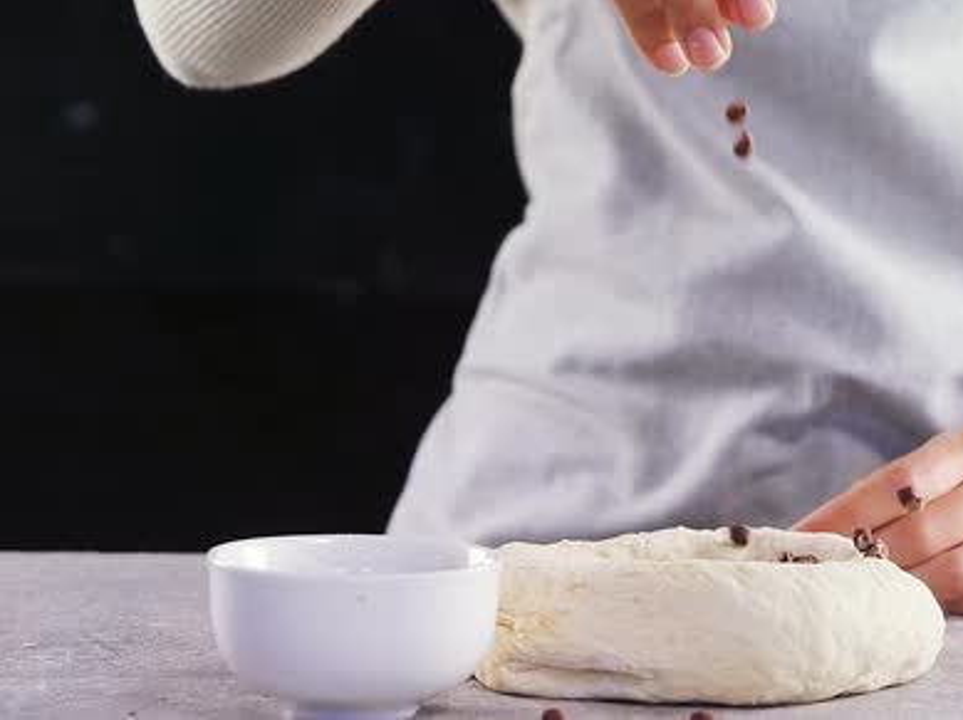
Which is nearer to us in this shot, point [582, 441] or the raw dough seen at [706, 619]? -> the raw dough seen at [706, 619]
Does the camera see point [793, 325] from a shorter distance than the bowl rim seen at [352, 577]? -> no
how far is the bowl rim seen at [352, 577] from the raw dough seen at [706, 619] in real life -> 14 centimetres
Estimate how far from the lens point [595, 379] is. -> 148 centimetres
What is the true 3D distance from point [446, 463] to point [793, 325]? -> 20 centimetres
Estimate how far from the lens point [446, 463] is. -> 153 centimetres
